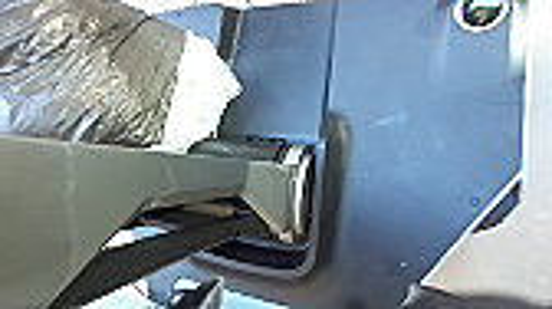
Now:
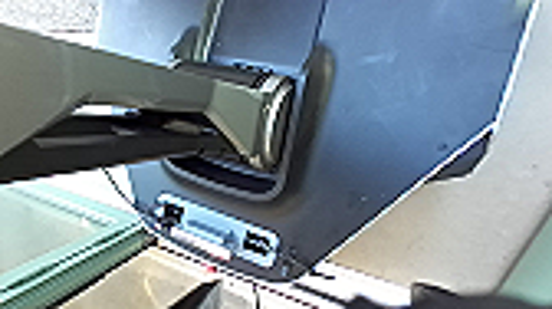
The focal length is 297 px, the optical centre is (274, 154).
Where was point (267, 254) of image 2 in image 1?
out of view
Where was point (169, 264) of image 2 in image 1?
out of view
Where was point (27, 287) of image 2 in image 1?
out of view
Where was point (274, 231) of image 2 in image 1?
out of view
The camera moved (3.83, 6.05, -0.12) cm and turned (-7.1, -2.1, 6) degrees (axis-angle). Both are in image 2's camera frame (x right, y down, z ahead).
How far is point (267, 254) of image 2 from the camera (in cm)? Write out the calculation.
In image 1: out of view, so can't triangulate
Estimated depth ~ 45.0 cm
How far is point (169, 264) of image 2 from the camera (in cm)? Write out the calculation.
In image 1: out of view, so can't triangulate
Estimated depth ~ 98.0 cm
